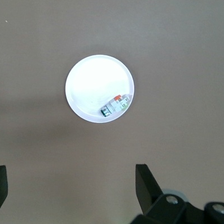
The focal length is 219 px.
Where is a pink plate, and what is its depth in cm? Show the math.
Position in the image: (90, 88)
Edges: (65, 88), (134, 88)
Size in pixels = 134 − 65 = 69 px
Actual size ≈ 18.7 cm
Depth = focal length × actual size ÷ size in pixels = 219 × 18.7 ÷ 69 = 59.4 cm
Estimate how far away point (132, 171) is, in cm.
63.4
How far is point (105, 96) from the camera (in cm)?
60.5
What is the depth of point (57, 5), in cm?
58.1
